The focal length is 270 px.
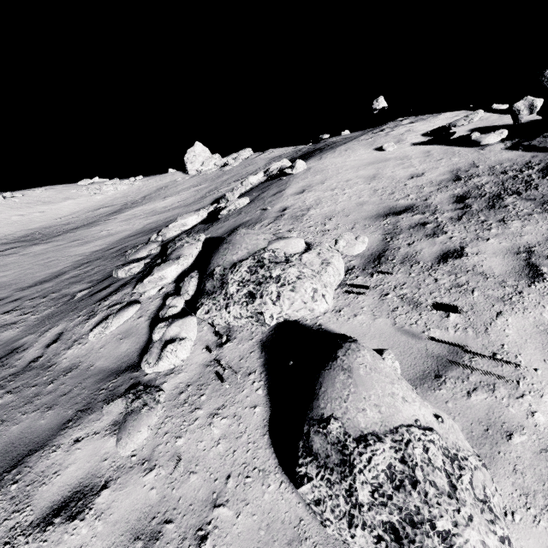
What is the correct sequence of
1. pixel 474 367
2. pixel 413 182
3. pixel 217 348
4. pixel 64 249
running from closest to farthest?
pixel 474 367 < pixel 217 348 < pixel 413 182 < pixel 64 249

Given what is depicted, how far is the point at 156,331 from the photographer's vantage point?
4461 mm

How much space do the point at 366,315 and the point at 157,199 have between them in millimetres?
22649

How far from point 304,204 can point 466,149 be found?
18.9 feet

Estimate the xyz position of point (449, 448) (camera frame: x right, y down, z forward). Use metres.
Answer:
(1.40, 1.39, 2.19)

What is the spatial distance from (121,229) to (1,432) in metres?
14.6

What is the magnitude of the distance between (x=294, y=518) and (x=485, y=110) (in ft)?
53.8

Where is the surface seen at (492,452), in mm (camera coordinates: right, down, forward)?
(1815, 1481, 2273)

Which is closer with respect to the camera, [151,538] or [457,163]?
[151,538]

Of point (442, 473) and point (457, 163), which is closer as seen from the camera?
point (442, 473)

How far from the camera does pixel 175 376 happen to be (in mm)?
3951

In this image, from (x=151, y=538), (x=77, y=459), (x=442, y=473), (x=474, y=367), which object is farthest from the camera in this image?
(x=77, y=459)

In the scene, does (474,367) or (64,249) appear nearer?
(474,367)

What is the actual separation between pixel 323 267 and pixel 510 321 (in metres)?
2.31

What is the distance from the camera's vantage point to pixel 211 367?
154 inches

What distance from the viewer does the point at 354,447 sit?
2.28m

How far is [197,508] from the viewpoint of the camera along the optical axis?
8.05 ft

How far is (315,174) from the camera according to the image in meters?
9.86

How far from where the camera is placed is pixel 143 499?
2629 mm

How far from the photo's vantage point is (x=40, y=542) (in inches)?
98.7

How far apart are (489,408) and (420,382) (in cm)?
59

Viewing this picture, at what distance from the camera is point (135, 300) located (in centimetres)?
602

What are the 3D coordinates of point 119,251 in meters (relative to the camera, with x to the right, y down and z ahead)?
(-6.54, -0.96, 11.59)
